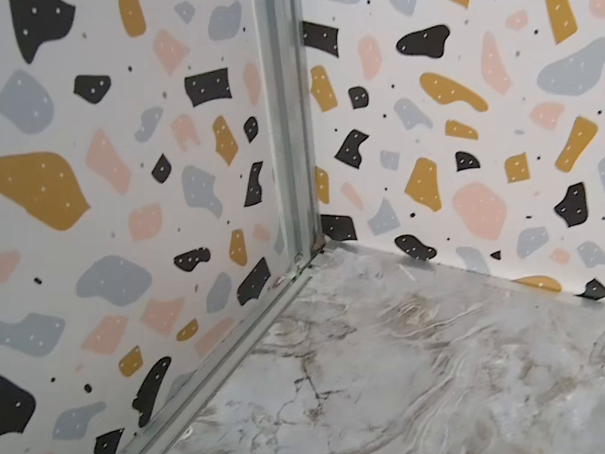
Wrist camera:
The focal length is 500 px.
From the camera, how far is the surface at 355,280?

~51.1 centimetres

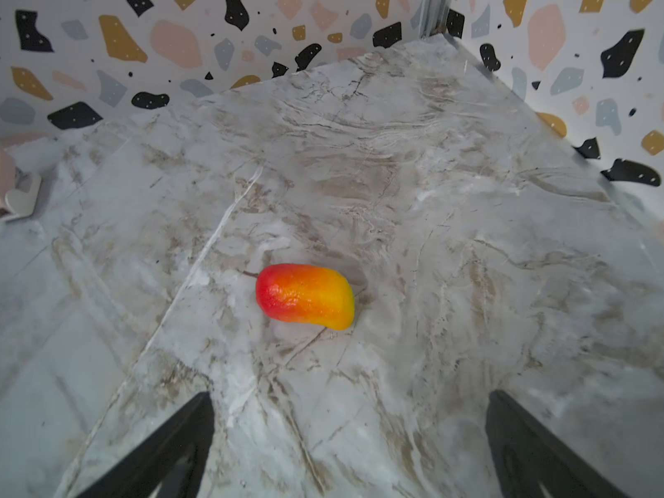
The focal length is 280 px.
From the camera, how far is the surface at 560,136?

~34.9 centimetres

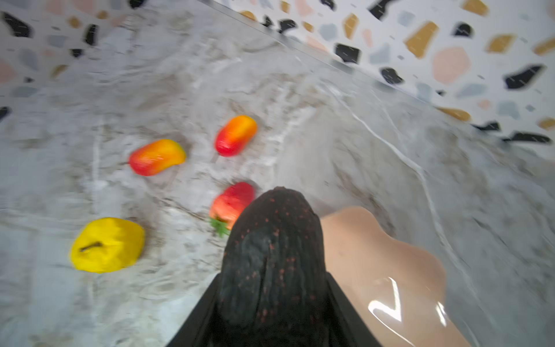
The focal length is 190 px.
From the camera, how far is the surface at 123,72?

~40.3 centimetres

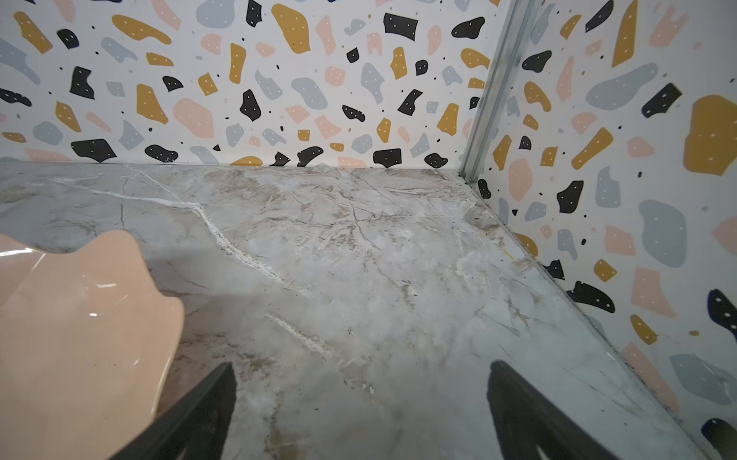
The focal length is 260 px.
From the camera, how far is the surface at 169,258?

~26.7 centimetres

